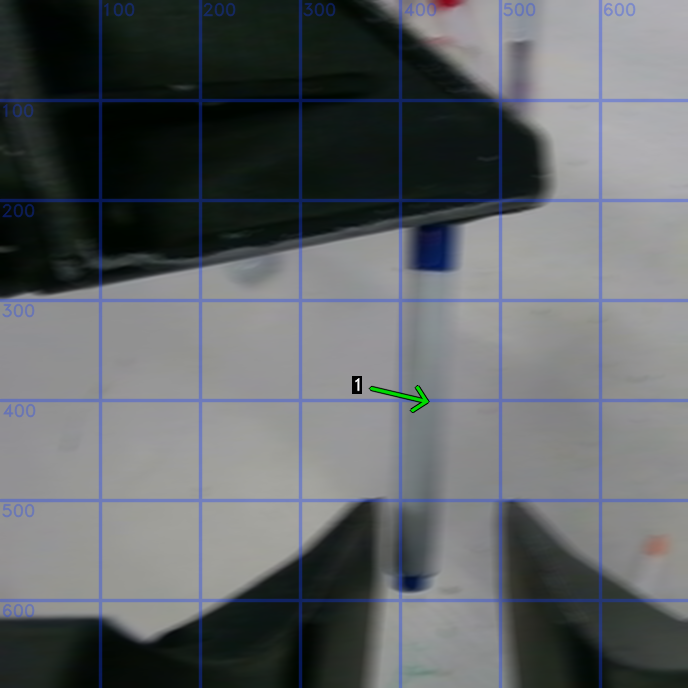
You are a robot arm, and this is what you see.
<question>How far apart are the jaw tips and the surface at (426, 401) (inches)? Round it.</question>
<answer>1</answer>
